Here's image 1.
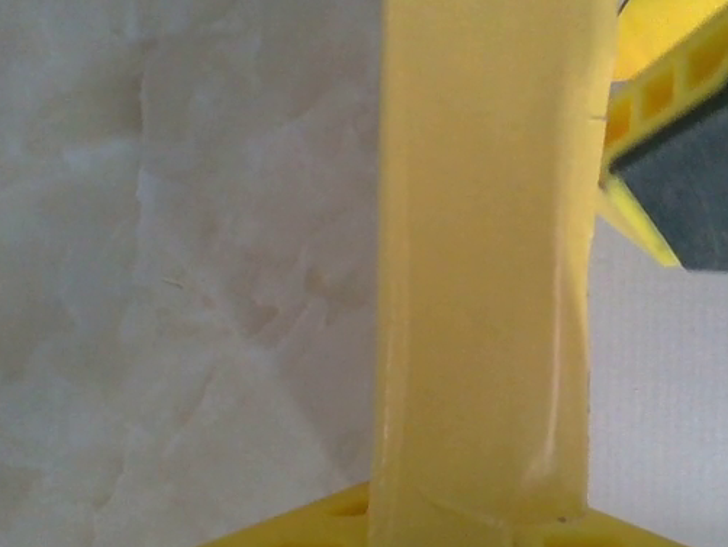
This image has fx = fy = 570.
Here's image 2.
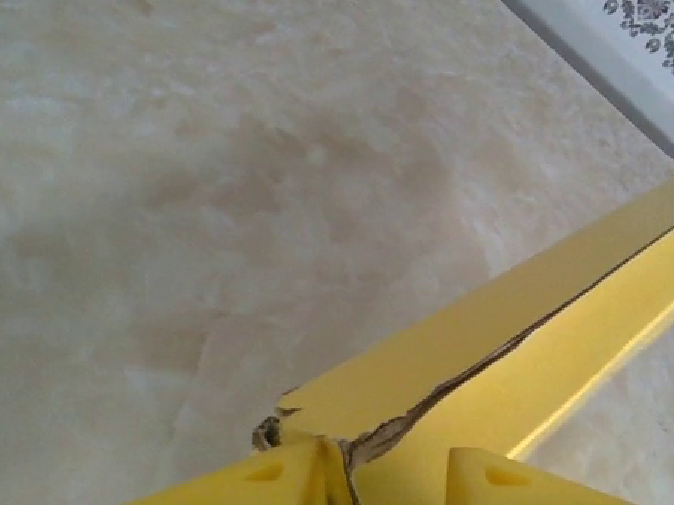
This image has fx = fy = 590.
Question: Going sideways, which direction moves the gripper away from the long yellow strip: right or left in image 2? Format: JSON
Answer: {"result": "left"}

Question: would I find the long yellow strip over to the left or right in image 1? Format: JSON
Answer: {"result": "right"}

